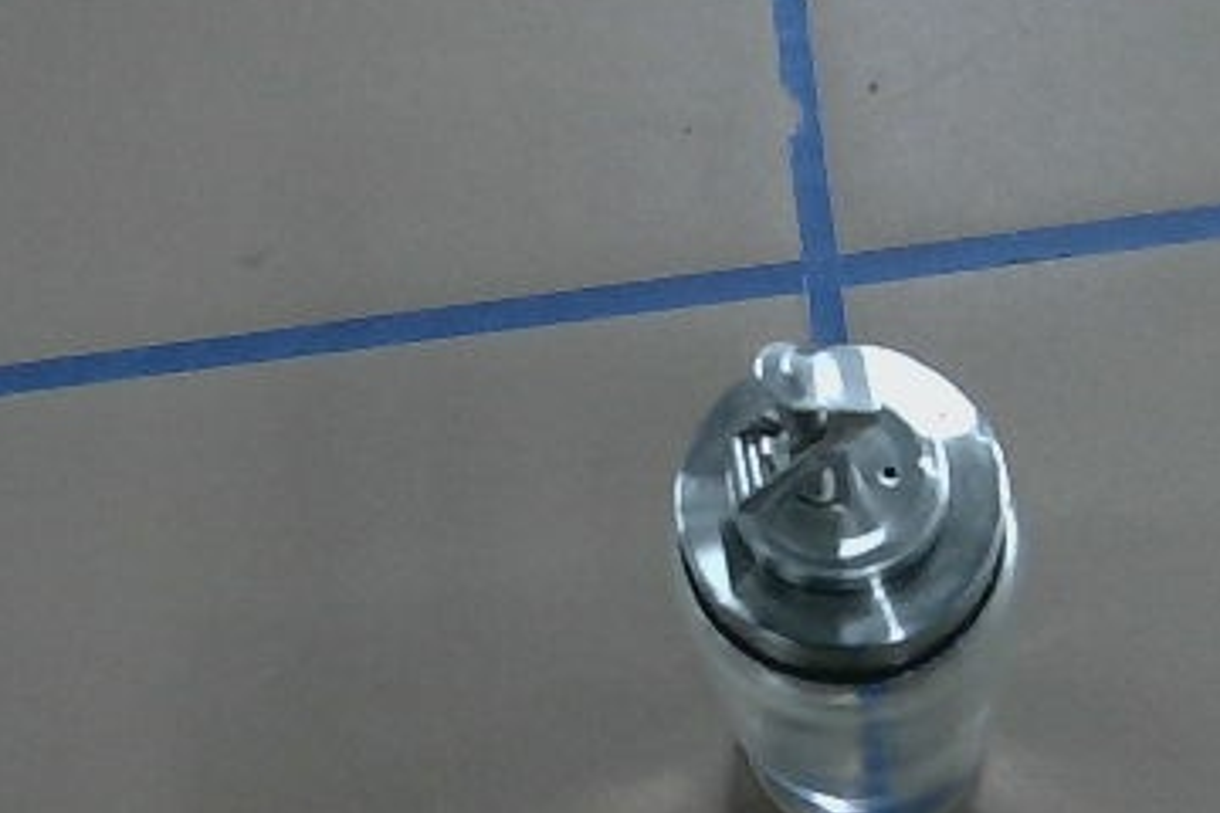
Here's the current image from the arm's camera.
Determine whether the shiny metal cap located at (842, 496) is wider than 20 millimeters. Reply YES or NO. YES
